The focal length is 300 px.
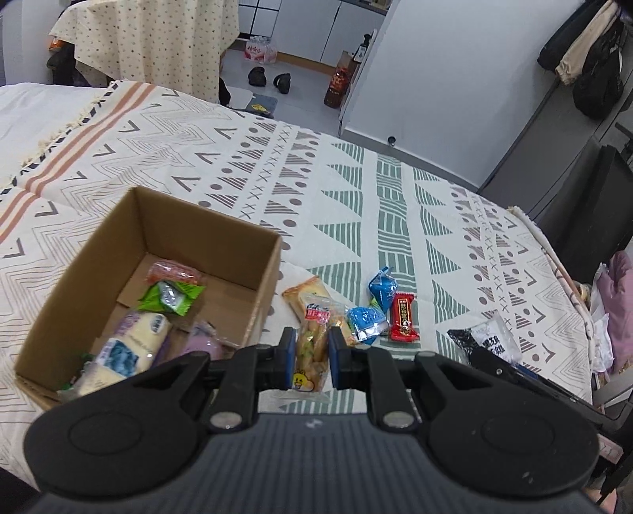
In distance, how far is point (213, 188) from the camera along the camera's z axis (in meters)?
0.412

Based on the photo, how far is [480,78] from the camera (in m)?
1.085

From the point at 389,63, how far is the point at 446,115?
41.5 cm

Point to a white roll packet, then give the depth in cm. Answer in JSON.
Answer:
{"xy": [127, 348], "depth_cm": 19.0}

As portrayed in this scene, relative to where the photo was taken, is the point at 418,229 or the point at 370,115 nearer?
the point at 418,229

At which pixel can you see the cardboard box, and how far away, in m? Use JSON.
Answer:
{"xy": [79, 285], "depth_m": 0.185}

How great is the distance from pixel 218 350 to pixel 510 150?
5.884ft

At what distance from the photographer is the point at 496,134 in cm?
129.8

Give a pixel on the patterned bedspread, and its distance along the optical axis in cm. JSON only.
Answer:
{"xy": [356, 190], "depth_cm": 50.2}

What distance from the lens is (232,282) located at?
11.93 inches

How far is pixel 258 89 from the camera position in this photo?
1.683 metres

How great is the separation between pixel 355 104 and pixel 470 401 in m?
1.592

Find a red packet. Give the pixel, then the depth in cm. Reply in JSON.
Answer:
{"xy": [404, 318], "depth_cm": 33.7}

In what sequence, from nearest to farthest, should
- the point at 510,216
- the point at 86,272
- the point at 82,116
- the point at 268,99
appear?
the point at 86,272 → the point at 82,116 → the point at 510,216 → the point at 268,99

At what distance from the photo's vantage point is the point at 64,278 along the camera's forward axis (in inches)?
6.47

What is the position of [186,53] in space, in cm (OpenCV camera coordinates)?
(-33.9, -56.0, 58.6)

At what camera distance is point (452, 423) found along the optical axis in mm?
54

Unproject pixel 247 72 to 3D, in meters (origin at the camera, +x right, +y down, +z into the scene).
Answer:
(-0.485, -1.417, 1.824)

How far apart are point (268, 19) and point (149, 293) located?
3.190 meters

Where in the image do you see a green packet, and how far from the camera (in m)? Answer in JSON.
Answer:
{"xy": [172, 297], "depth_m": 0.234}

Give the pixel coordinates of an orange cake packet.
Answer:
(307, 295)

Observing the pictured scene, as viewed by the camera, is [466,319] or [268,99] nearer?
[466,319]

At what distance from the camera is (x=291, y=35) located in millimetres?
2002
